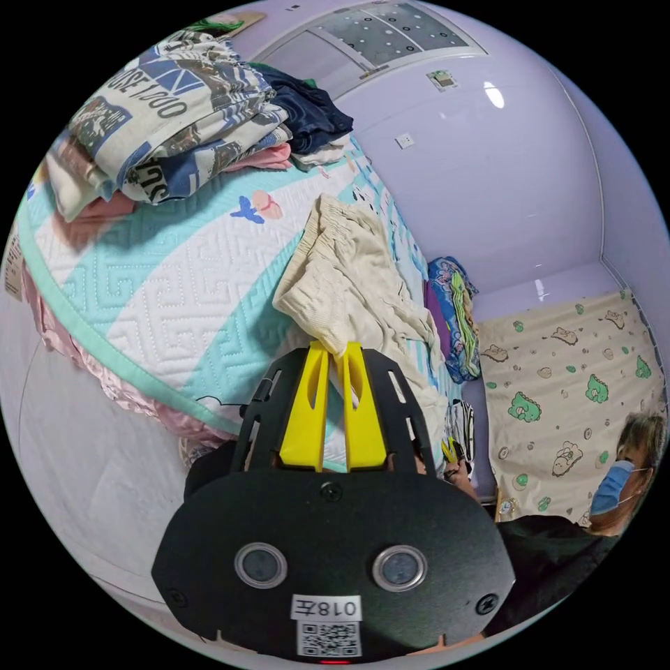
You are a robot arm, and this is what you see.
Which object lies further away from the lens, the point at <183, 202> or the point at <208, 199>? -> The point at <208, 199> is further away.
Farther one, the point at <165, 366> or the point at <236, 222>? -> the point at <236, 222>
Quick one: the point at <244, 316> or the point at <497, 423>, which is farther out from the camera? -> The point at <497, 423> is further.
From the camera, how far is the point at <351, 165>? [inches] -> It's 25.4 in away.
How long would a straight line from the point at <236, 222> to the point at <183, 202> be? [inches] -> They're about 2.5 in apart.
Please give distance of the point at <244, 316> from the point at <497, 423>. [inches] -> Roughly 62.2 in in a straight line.
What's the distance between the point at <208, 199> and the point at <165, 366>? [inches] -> About 6.7 in.
